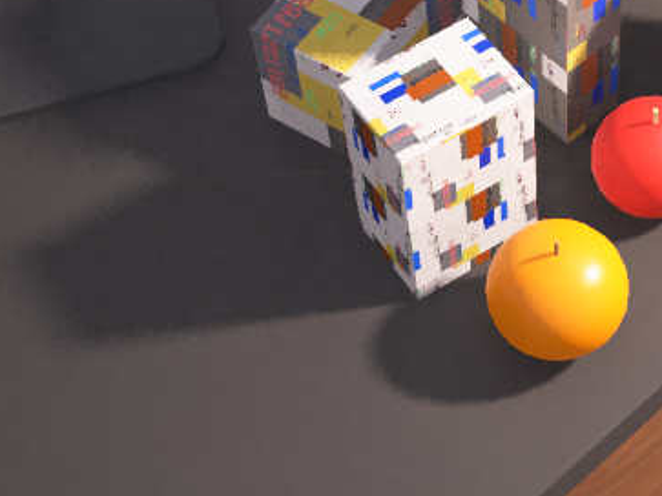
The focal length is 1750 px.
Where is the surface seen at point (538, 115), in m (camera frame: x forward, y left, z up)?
(0.980, -0.117, 0.074)

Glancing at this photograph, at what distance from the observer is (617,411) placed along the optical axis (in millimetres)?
877

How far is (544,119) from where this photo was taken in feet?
3.207

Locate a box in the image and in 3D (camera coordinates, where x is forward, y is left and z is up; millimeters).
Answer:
(356, 11), at (942, -14, 127)

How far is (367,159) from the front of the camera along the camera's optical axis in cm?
87.6

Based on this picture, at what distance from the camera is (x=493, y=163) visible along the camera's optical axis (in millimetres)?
870

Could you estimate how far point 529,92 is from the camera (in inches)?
33.17

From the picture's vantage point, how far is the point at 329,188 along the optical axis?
3.196ft

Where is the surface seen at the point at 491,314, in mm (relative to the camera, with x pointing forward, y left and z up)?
(881, -81, -34)

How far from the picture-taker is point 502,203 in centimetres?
90.2

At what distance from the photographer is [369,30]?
3.062ft
